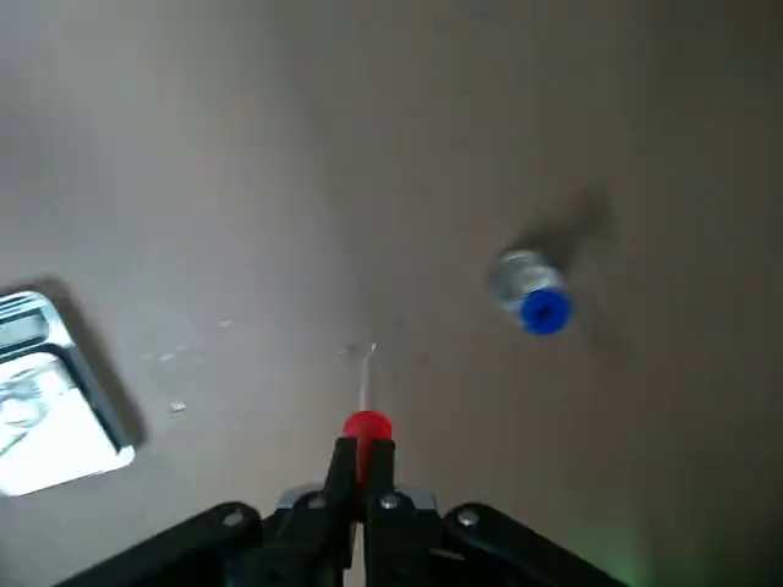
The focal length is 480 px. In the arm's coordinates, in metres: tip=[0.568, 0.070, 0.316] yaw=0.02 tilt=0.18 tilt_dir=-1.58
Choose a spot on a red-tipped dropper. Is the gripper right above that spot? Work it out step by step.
Red-tipped dropper: pixel (366, 423)
Spot straight below the gripper: (386, 257)
Offset right in the image ≈ -0.001 m
Offset up in the image ≈ 0.008 m (as if seen from straight overhead; perspective puts the point's pixel below the landing spot)
Image right, in the arm's axes = (cos(yaw), sin(yaw)) = (cos(0.02), sin(0.02)) = (1.000, 0.020)
Image up, in the arm's axes = (-sin(yaw), cos(yaw)) = (-0.020, 1.000)
Move = offset right · image right + offset up · image up = -0.001 · (1.000, 0.020) + 0.008 · (-0.020, 1.000) = (-0.001, 0.008) m
Goal = tip + move = (0.568, 0.070) + (-0.001, 0.008) = (0.567, 0.078) m
Length of the move = √((-0.001)² + 0.008²) = 0.008 m
Lined up (within 0.02 m)? 0.008 < 0.02, so yes
